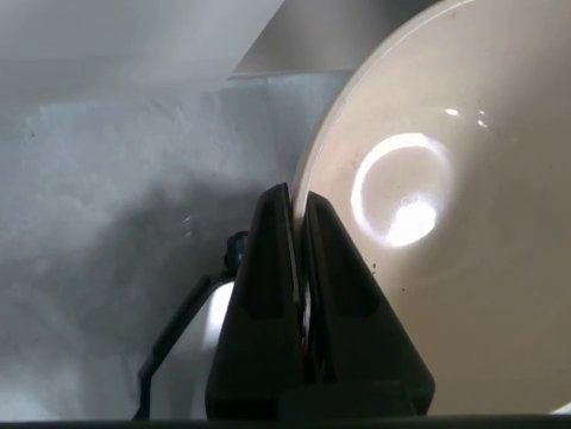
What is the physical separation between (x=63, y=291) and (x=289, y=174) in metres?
0.458

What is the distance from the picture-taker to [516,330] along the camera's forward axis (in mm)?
158

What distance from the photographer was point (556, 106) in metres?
0.144

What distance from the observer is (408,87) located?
0.453 feet

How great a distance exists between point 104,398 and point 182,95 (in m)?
0.570

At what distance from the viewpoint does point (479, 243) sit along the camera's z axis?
168mm

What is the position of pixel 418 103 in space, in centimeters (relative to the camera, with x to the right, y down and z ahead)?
(4.9, -4.1, 14.6)

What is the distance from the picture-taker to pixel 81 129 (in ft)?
2.047

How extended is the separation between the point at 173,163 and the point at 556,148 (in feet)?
2.019

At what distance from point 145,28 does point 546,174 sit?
1.007 feet

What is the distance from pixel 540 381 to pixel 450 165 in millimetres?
89

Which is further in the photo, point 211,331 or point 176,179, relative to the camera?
point 176,179

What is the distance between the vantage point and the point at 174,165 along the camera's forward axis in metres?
0.683

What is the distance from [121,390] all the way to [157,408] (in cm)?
26.7

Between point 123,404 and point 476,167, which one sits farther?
point 123,404

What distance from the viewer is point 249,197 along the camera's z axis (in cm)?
74.3

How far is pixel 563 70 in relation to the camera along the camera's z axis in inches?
5.34

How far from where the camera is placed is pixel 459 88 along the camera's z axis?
14.5 centimetres

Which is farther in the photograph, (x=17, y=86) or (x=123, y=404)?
(x=123, y=404)

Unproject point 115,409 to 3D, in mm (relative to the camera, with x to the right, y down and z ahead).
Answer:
(-318, 364, 697)

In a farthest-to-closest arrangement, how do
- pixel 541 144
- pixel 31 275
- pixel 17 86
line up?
pixel 31 275
pixel 17 86
pixel 541 144

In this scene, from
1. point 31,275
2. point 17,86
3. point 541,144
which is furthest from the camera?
point 31,275

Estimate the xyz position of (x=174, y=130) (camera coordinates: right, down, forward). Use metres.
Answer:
(-0.199, -0.150, 0.681)
